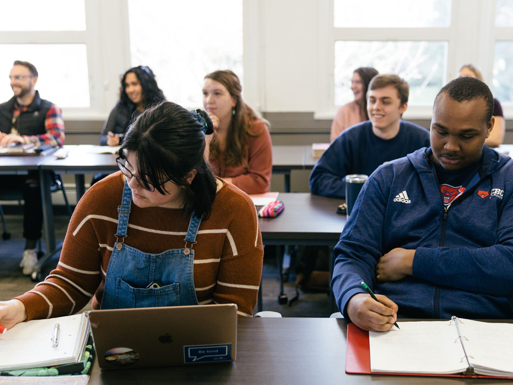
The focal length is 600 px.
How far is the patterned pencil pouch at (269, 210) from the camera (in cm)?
252.3
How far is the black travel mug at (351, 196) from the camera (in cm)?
219.9
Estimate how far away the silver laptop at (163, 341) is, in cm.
117.8
